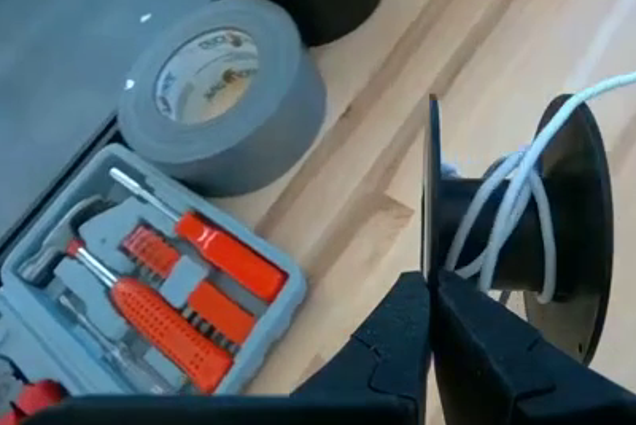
How far does the small black two-disc spool lie from the point of view of this shot? Report lengths in cm. Just the number.
12.8
Planning a pinch grasp on the grey tape roll at (229, 48): how wide is it? Report lengths in cm. Just the number.
12.7
For the log: distance between the small black two-disc spool at (573, 167) and the grey tape roll at (229, 48)? Report lengths in cm. Just the number.
30.5
How far is the grey tape roll at (229, 48) from where the picture was taken? Report lengths in cm. Just the number.
36.9
